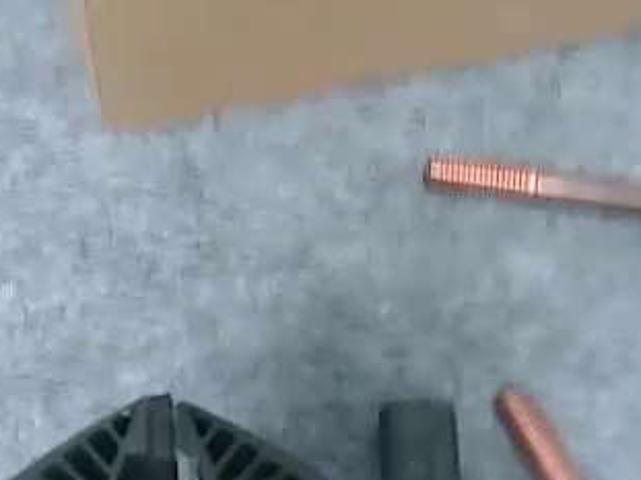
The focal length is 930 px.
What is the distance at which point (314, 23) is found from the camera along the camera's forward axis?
0.816ft

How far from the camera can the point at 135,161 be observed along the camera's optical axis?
10.17 inches

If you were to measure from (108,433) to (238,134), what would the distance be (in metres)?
0.161

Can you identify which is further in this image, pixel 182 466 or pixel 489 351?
pixel 489 351

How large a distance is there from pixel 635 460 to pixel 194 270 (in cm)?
11.8

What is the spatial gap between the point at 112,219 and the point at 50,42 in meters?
0.066

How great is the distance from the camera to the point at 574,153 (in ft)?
0.914

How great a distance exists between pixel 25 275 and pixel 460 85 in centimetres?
14.0

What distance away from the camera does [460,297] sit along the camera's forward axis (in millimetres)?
249

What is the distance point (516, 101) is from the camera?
0.939 ft

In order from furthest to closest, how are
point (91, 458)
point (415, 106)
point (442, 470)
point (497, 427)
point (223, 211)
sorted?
1. point (415, 106)
2. point (223, 211)
3. point (497, 427)
4. point (442, 470)
5. point (91, 458)

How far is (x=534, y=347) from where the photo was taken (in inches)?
9.64

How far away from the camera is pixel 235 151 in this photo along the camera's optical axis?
26.5 centimetres

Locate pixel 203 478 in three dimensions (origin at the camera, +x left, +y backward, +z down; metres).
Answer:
(0.014, -0.110, 0.029)

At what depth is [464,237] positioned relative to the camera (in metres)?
0.259

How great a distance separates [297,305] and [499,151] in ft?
0.259

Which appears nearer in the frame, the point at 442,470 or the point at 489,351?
the point at 442,470

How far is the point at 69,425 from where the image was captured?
218mm

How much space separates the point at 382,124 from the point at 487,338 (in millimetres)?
71

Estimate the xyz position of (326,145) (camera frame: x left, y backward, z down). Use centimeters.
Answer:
(-0.2, -26.9, -2.7)

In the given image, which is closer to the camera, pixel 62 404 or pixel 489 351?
pixel 62 404

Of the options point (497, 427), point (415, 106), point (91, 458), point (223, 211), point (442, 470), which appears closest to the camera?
point (91, 458)

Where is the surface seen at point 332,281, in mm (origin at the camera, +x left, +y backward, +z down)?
(-3, -247, 11)
